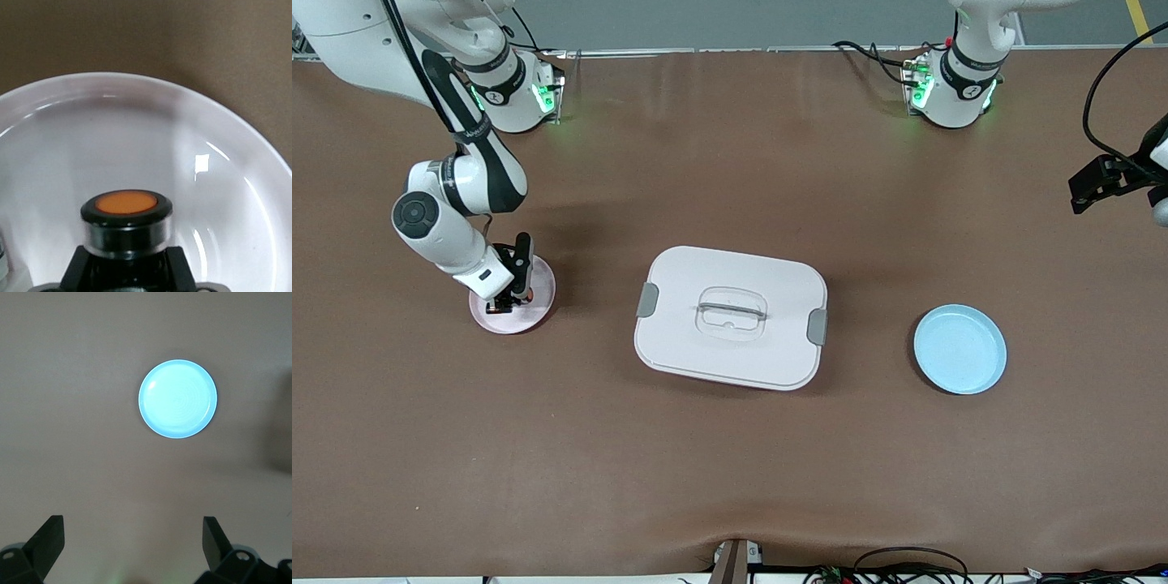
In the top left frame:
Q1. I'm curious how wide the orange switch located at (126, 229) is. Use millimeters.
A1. ~30 mm

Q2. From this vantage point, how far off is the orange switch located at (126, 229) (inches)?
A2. ~4.9 in

